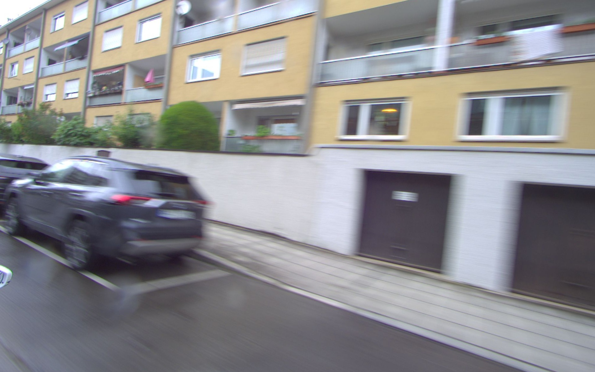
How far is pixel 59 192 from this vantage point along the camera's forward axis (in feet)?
16.3

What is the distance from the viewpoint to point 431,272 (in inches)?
261

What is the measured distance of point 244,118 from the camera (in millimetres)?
15503

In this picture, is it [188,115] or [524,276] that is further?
[188,115]

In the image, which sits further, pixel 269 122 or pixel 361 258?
pixel 269 122

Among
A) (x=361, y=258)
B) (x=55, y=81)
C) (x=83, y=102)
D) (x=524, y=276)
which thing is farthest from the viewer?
(x=55, y=81)

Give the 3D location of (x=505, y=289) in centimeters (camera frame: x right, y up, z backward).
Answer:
(403, -179, -597)

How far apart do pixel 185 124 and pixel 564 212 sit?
451 inches

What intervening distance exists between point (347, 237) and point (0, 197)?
8.29 m

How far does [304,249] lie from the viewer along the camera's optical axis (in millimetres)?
7785

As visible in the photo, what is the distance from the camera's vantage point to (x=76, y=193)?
4.83m

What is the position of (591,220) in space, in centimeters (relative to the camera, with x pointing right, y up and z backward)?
(516, -45, -540)

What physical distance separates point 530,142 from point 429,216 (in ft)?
13.7

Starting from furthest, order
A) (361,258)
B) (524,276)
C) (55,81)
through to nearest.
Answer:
(55,81) → (361,258) → (524,276)

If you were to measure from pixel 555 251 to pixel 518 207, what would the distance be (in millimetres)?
952

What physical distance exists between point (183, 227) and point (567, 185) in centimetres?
661

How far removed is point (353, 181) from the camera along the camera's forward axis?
746 centimetres

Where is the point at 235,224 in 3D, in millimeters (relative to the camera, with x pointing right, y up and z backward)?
(-1963, -892, -9391)

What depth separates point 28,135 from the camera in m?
17.1

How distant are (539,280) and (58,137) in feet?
65.3

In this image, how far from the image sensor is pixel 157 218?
458 cm

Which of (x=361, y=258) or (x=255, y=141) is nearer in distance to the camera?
(x=361, y=258)

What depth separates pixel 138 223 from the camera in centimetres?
427
